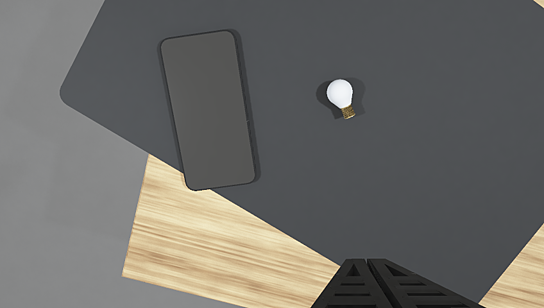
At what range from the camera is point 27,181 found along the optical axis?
3.494 ft

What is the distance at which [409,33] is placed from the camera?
35.8 centimetres

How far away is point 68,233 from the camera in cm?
109.7

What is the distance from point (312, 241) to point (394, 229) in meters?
0.093

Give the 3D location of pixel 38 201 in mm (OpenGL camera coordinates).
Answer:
(-704, -142, -1077)

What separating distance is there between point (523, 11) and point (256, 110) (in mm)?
283

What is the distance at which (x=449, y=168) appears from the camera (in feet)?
1.264

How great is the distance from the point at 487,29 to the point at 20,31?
112.2 centimetres

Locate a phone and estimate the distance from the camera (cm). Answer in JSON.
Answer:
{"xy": [209, 109], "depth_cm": 36.3}

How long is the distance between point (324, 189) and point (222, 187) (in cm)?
11.1

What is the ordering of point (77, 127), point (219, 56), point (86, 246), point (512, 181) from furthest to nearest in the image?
point (86, 246)
point (77, 127)
point (512, 181)
point (219, 56)

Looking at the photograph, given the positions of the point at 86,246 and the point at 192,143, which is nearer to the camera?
the point at 192,143

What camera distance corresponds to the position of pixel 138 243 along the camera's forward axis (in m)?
0.400

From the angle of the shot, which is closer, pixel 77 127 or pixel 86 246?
pixel 77 127

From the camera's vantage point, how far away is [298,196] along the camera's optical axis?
39.0 centimetres

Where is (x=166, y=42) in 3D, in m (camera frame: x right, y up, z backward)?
(-0.104, 0.110, -0.350)

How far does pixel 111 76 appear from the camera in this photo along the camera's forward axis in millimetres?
364

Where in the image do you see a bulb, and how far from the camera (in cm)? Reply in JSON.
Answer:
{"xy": [341, 96], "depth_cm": 34.5}

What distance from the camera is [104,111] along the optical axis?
37.1 centimetres
